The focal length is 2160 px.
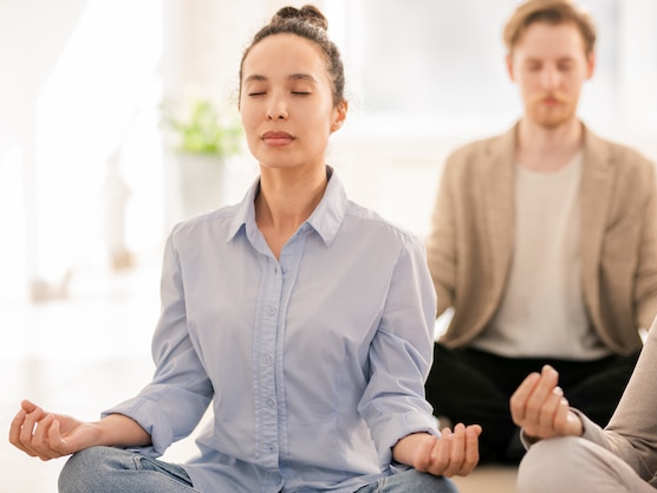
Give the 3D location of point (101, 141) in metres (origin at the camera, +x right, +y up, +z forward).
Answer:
(-1.25, 0.58, 11.87)

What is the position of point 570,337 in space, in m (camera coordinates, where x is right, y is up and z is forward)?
(0.63, -0.24, 5.60)

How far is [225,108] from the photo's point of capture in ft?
45.0

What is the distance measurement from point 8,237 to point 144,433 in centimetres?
654

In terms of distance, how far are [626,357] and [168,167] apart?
350 inches

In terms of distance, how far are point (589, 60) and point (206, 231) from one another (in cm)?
226

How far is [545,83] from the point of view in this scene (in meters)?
5.60

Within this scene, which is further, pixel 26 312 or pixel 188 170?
pixel 188 170

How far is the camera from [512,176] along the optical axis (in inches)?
228

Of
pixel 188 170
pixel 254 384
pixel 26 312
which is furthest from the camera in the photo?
pixel 188 170

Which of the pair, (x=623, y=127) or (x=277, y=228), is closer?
(x=277, y=228)

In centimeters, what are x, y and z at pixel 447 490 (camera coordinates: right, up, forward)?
(18, -37, 328)

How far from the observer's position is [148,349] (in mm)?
8304

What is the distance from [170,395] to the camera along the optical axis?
3.65m

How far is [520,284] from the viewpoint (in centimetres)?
571

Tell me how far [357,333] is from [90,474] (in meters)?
0.51

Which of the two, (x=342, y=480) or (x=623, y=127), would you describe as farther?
(x=623, y=127)

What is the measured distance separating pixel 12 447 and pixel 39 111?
15.8 feet

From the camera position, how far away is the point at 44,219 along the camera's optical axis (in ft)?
34.8

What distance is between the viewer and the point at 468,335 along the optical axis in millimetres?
5745

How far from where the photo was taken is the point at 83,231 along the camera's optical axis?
11.5m

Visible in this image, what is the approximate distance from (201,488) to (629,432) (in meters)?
0.77

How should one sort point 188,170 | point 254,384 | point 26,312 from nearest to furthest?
point 254,384 < point 26,312 < point 188,170
